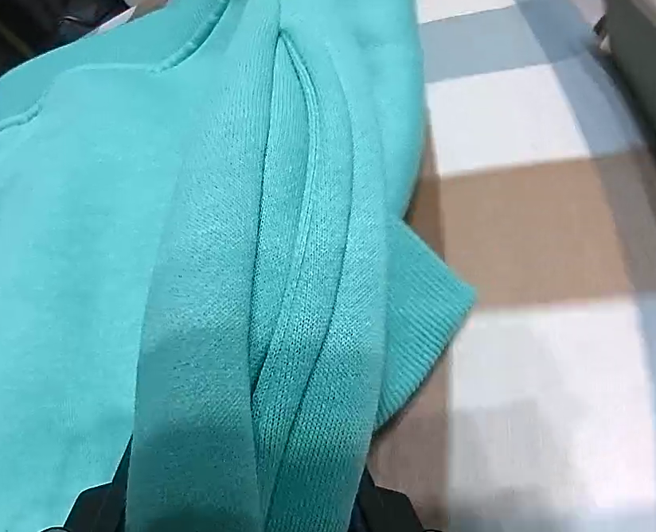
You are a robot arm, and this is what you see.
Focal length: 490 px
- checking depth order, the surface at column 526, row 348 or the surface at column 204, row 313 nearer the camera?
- The surface at column 204, row 313.
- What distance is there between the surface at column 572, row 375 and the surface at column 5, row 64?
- Approximately 203.6 centimetres.
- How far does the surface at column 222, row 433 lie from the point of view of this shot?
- Approximately 8.6 centimetres.
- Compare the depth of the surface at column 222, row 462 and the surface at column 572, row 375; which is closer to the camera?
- The surface at column 222, row 462.
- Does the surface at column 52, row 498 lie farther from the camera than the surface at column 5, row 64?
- No.
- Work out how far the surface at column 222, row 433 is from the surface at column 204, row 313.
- Approximately 2.5 centimetres.
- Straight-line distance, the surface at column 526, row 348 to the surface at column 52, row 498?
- Approximately 14.6 centimetres.
